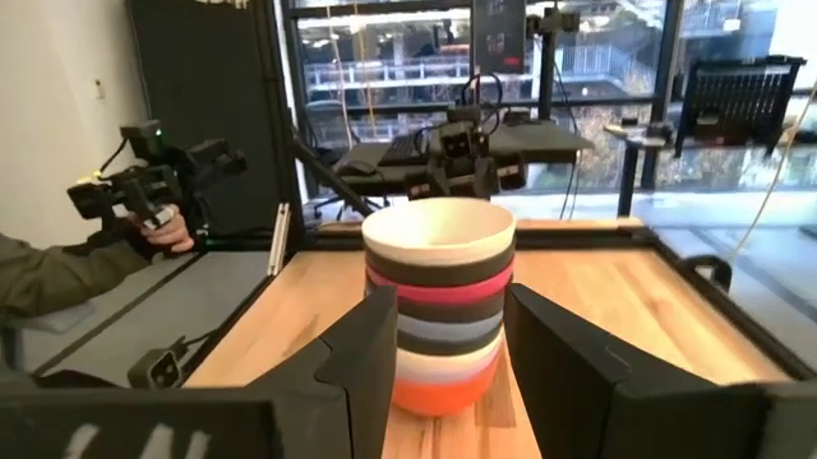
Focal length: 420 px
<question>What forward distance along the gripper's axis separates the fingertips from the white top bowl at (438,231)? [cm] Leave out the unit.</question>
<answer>34.5</answer>
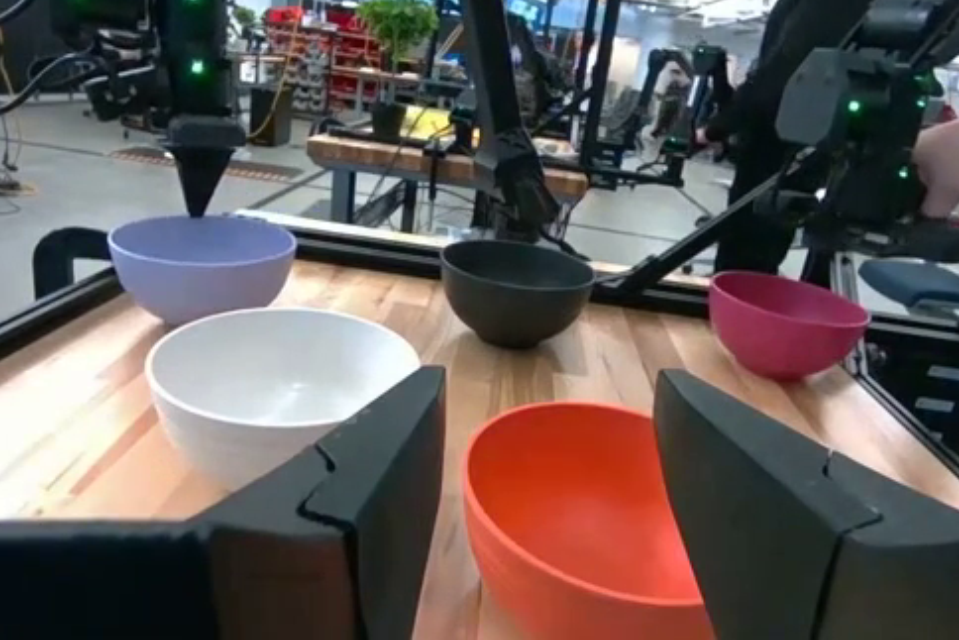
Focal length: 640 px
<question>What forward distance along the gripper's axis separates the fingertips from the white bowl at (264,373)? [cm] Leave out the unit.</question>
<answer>30.0</answer>
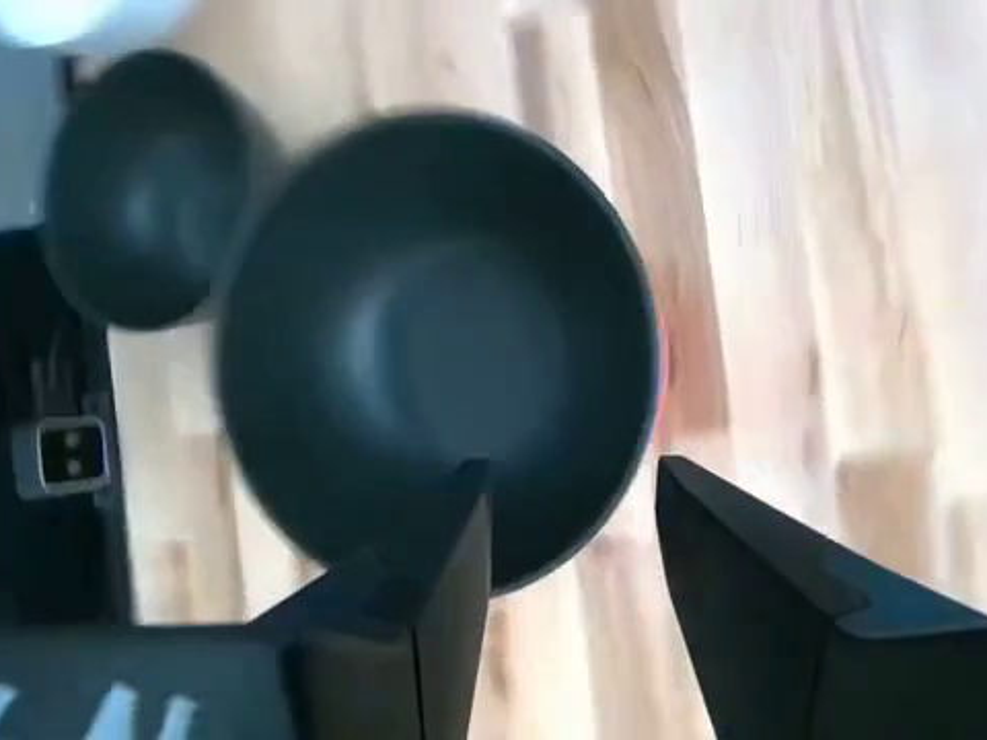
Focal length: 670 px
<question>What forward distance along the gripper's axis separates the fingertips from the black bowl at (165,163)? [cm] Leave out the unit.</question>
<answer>32.1</answer>
